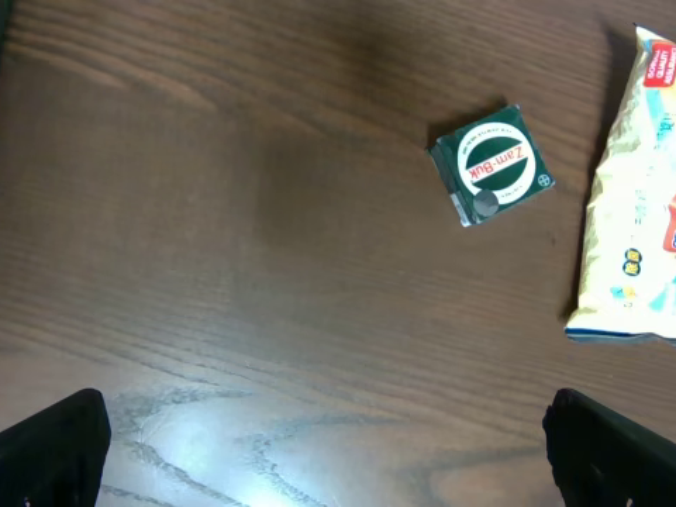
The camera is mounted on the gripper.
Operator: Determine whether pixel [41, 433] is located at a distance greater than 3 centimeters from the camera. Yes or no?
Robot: yes
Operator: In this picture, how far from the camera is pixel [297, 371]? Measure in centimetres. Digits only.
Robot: 30.6
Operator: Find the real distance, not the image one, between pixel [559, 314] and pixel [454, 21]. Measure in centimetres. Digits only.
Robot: 22.8
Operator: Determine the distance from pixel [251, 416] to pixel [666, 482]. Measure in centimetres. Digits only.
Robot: 26.9
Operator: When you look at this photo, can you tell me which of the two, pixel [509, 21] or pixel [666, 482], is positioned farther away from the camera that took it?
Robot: pixel [509, 21]
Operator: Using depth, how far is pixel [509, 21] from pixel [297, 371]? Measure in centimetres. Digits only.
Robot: 29.9
